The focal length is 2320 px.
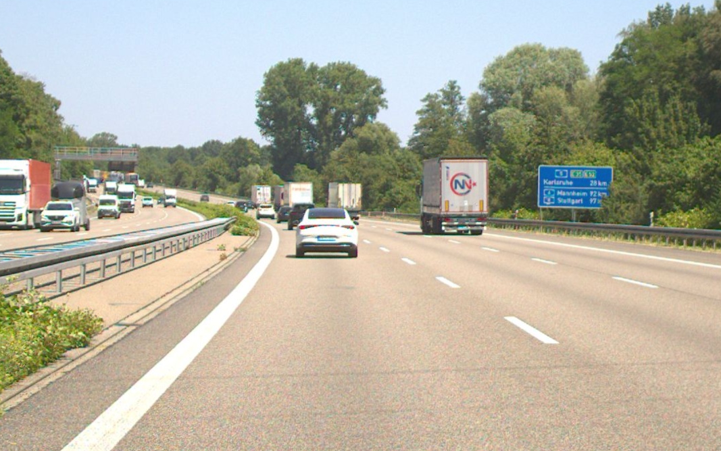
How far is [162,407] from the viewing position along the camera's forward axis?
1716cm

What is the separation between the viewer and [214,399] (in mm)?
17855

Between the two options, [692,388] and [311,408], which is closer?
[311,408]

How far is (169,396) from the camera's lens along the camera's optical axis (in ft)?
59.1

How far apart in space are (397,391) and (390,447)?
14.7 feet

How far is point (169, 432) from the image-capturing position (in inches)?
606

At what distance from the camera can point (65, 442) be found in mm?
14539

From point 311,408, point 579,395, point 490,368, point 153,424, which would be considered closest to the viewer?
point 153,424

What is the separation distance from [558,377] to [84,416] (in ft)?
17.1

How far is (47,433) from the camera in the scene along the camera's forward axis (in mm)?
15163

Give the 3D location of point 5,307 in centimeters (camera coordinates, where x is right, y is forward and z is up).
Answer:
(-338, 2207, -78)

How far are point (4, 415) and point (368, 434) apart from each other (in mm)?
2866

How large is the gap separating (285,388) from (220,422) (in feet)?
10.1

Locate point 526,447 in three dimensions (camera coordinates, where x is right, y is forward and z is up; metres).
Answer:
(1.04, 14.49, -1.38)

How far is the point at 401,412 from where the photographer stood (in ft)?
55.3

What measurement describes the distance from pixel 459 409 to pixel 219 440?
288 centimetres

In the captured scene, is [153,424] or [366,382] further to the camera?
[366,382]

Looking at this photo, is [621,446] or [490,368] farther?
[490,368]

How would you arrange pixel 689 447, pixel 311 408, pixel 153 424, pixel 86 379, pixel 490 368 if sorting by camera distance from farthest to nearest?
pixel 490 368 > pixel 86 379 > pixel 311 408 > pixel 153 424 > pixel 689 447

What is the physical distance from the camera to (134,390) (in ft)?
61.0

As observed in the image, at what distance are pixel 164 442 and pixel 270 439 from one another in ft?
2.28

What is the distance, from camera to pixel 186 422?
15933 mm

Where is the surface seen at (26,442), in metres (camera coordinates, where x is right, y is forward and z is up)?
(-2.10, 14.60, -1.36)
